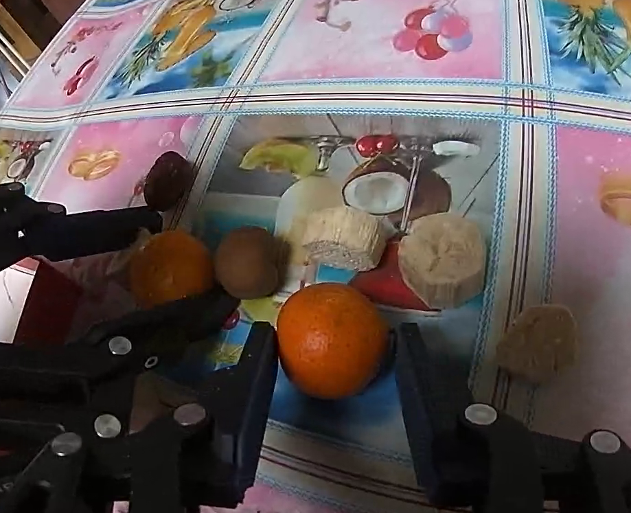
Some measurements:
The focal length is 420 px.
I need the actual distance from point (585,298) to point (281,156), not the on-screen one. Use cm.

13.1 cm

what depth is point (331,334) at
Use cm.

10.6 cm

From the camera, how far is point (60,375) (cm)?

9.6 cm

